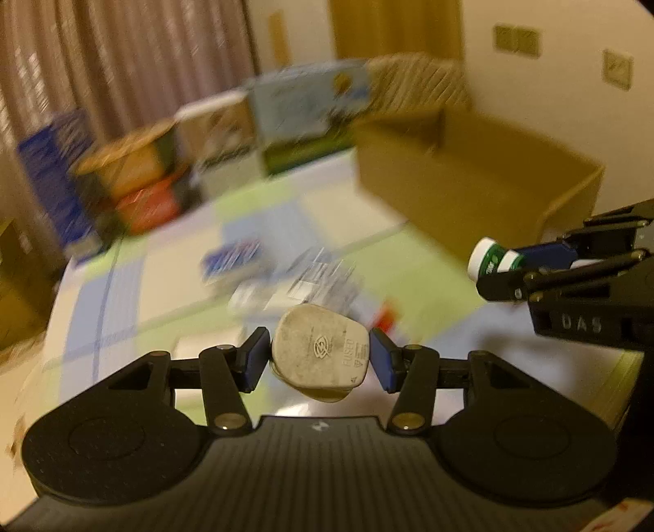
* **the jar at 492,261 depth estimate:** 0.169 metres
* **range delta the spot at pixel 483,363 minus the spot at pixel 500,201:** -0.164 metres
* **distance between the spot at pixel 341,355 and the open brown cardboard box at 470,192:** 0.234 metres
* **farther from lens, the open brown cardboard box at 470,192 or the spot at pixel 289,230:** The spot at pixel 289,230
